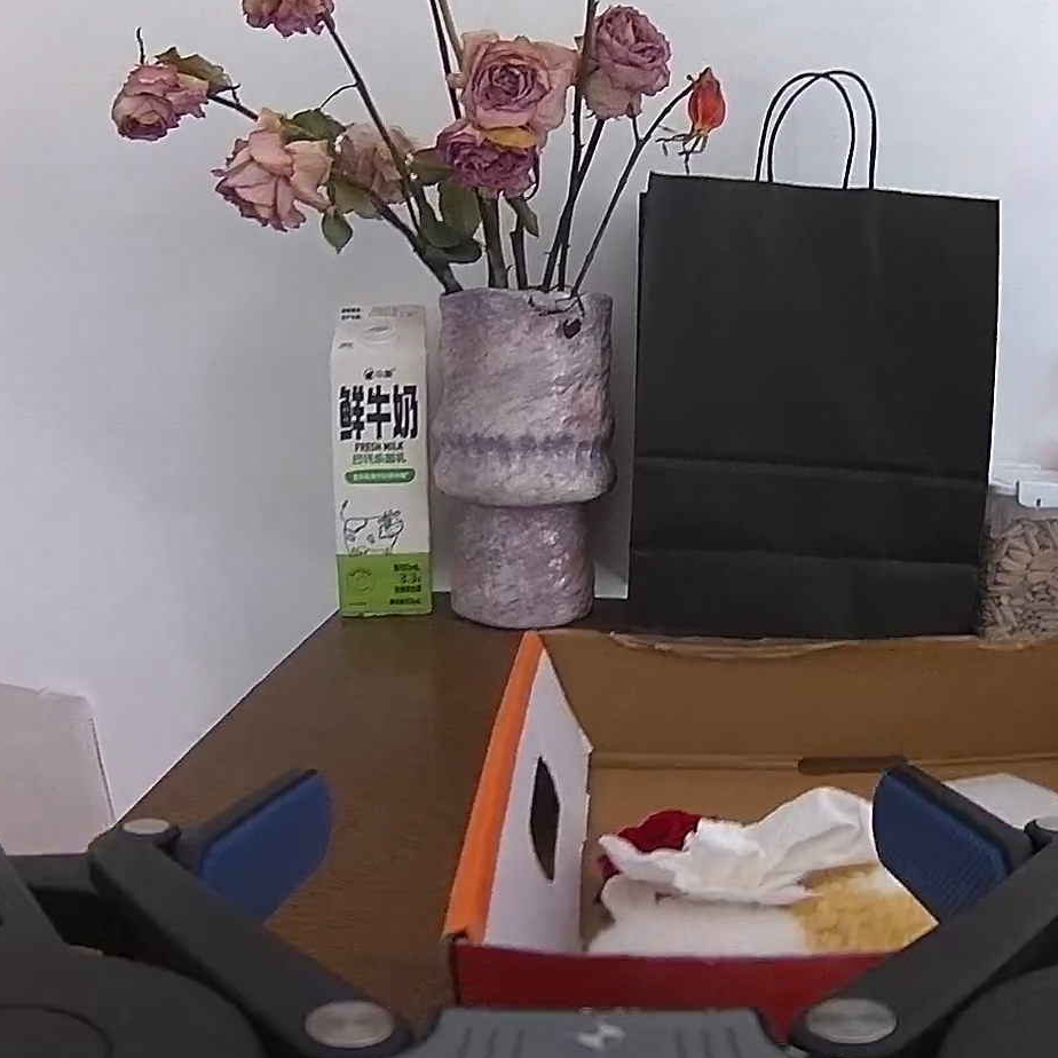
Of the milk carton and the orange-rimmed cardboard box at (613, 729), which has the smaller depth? orange-rimmed cardboard box
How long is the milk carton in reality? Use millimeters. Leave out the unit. 232
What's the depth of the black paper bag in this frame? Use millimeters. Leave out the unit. 558
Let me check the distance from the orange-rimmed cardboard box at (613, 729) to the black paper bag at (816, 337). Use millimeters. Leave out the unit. 310
